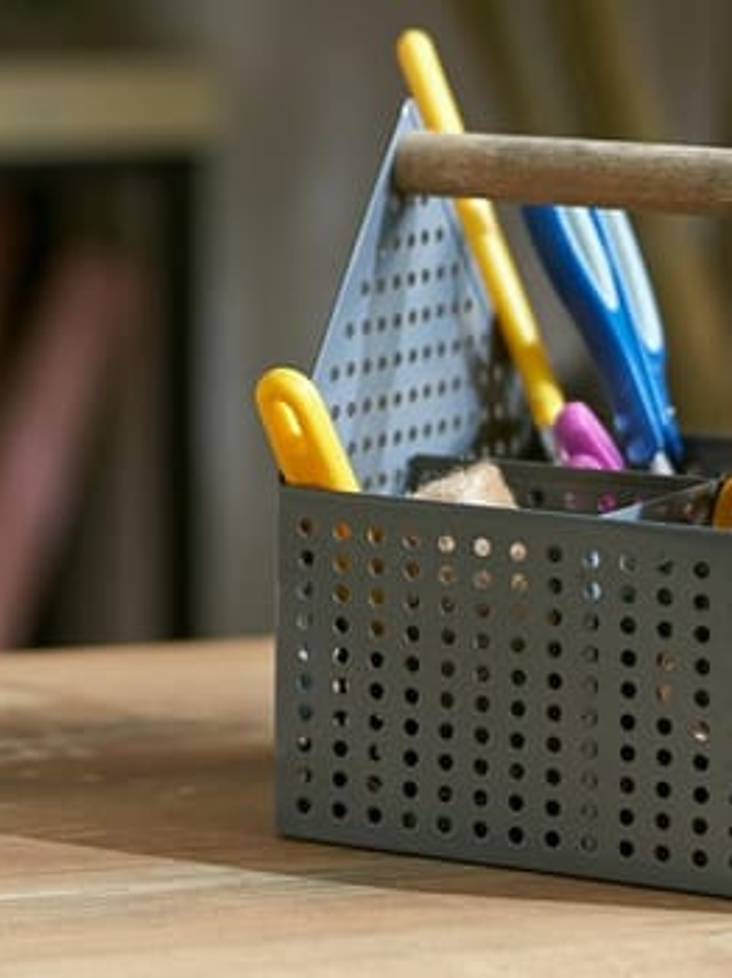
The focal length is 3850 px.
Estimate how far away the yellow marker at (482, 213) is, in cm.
111.7
